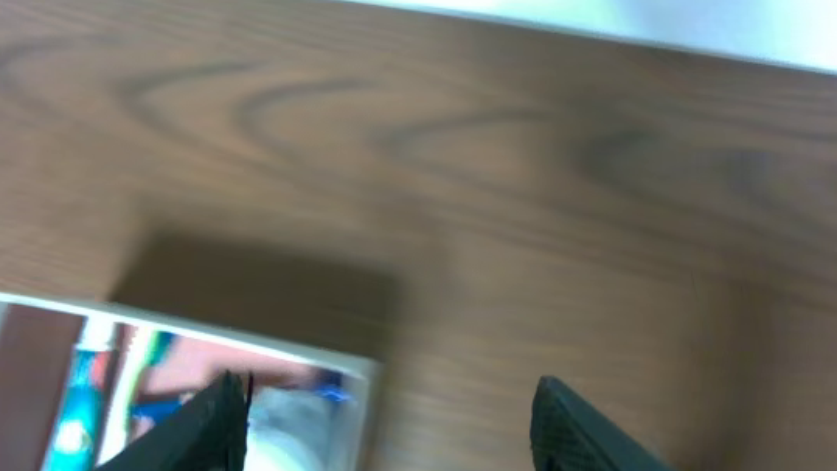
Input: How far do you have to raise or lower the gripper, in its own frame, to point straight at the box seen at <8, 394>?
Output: Move the gripper 0.120 m down.
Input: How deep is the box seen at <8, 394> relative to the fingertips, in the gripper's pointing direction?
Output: Estimated 0.135 m.
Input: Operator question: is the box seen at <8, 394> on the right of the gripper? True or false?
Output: False
